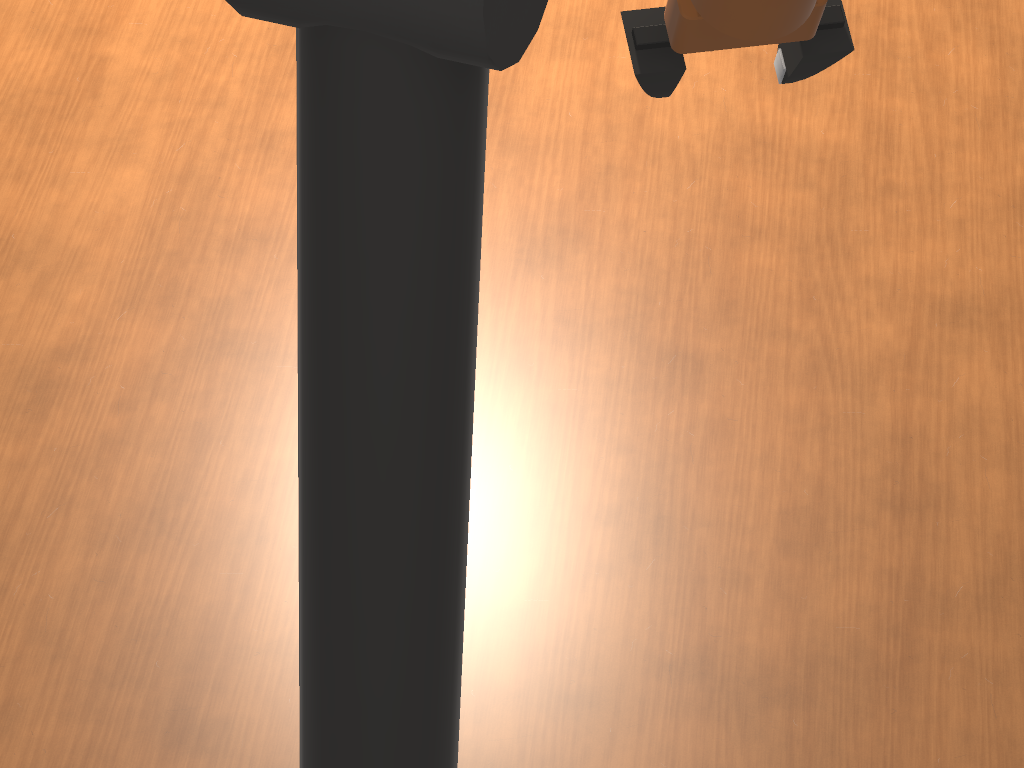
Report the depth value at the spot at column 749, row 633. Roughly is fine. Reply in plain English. I'd estimate 1.5 m.
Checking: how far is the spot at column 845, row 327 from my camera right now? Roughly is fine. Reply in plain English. I'd estimate 1.7 m.
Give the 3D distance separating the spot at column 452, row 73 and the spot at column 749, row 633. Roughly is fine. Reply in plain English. approx 0.7 m
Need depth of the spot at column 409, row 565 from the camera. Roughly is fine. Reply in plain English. It's roughly 0.9 m from the lens.
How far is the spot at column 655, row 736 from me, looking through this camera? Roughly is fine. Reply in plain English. Roughly 1.4 m.
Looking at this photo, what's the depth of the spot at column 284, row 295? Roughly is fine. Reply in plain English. Close to 1.7 m.
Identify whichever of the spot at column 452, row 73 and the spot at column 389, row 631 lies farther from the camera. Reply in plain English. The spot at column 389, row 631 is further away.
